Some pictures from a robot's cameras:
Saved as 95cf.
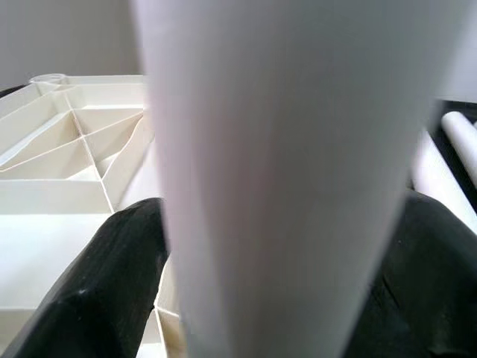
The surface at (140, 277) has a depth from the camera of 0.066 m.
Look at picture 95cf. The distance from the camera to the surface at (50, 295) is 0.064 m.
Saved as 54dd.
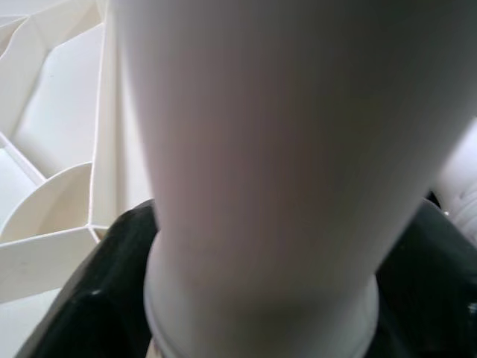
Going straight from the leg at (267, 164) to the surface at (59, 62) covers 0.264 m.
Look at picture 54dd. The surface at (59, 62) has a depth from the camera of 0.245 m.
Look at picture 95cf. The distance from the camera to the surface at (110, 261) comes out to 0.061 m.
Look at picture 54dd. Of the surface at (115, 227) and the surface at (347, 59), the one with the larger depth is the surface at (115, 227).
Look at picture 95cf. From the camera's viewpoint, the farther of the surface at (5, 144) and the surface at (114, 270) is the surface at (5, 144).
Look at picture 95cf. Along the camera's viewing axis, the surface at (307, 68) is 0.047 m out.
